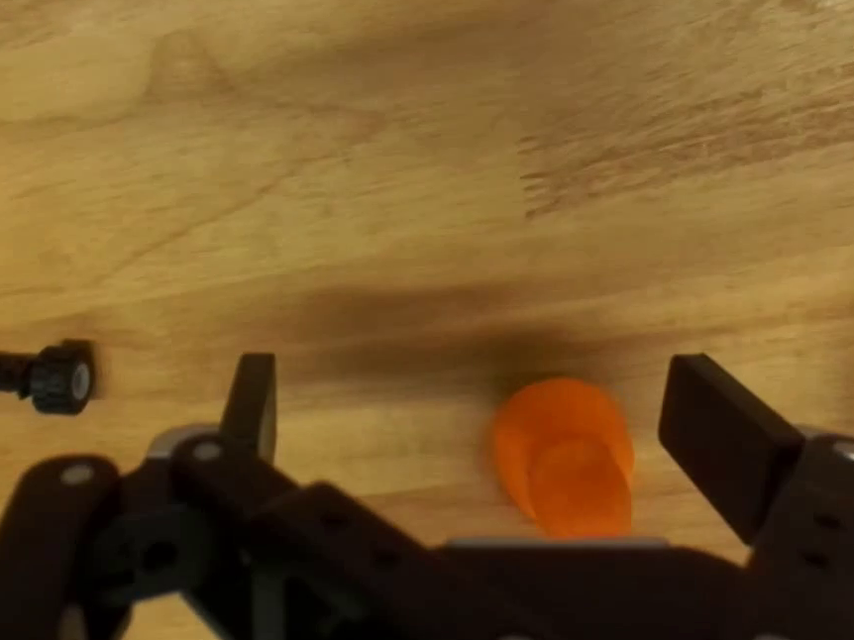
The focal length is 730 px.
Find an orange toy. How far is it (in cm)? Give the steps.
Position in the image: (561, 435)
Endpoints: (493, 458), (633, 458)
Size in the image = 633 - 493 = 140 px
Physical size ≈ 3.6 cm
Distance from the camera = focal length · physical size / size in the image = 730 · 3.6 / 140 = 18.8 cm
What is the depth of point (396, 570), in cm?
8.2
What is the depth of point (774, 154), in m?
0.185
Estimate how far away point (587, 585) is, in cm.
8.9
